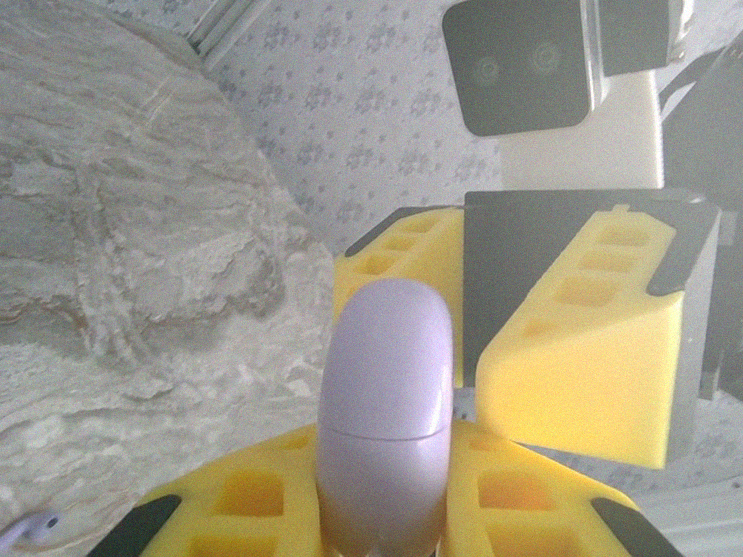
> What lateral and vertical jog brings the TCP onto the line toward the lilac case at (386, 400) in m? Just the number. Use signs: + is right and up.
+0.000, +0.030
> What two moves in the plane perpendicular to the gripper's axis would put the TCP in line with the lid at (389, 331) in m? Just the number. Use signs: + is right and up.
+0.001, +0.036
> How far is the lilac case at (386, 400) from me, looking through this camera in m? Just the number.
0.062
